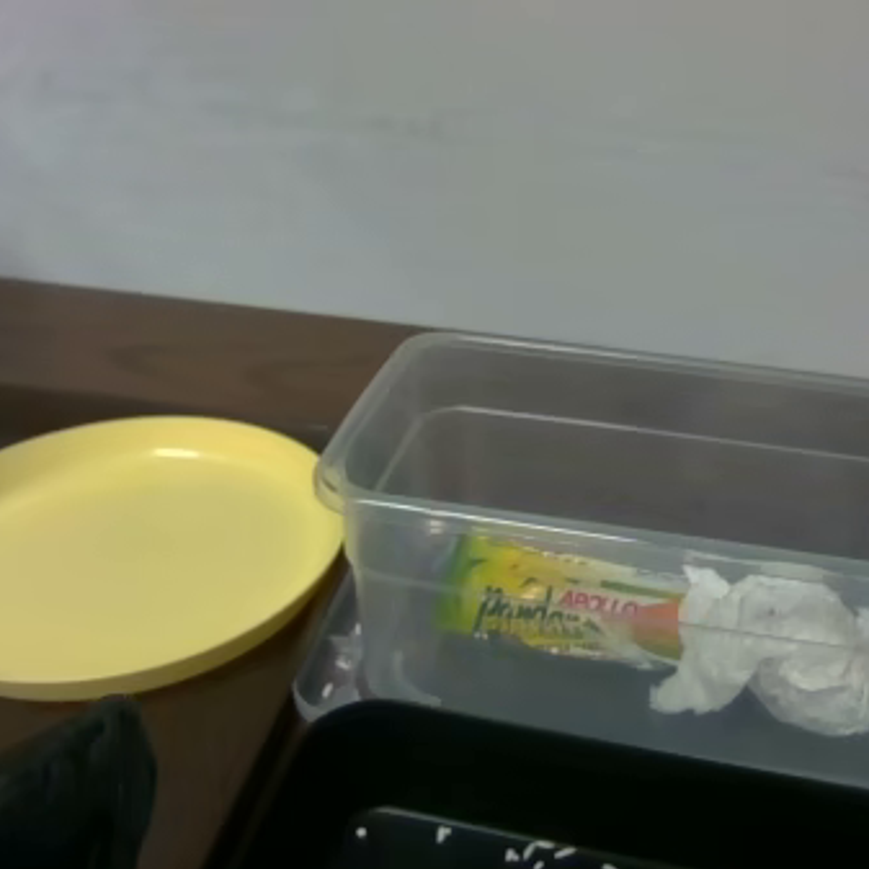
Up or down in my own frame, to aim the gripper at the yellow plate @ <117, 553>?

down

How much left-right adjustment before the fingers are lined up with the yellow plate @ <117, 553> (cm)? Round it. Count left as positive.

+19

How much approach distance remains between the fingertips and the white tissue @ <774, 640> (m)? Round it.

0.14

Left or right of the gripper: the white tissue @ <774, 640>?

right

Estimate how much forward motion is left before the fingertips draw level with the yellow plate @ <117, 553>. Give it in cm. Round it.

24

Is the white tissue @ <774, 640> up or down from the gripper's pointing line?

down

